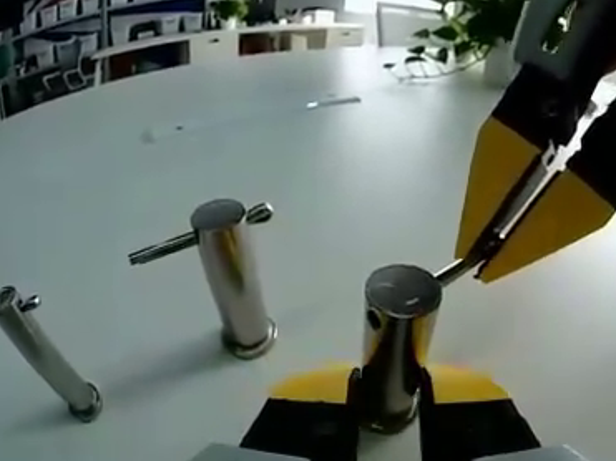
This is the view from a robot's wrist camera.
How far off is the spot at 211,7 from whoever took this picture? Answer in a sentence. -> I'd estimate 274.4 centimeters.
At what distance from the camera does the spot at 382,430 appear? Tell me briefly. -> Estimated at 11.1 centimeters.
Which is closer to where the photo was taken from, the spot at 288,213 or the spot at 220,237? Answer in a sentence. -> Pretty sure it's the spot at 220,237.
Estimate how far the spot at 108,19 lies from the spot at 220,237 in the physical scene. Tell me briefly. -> Best guess: 517.5 centimeters.
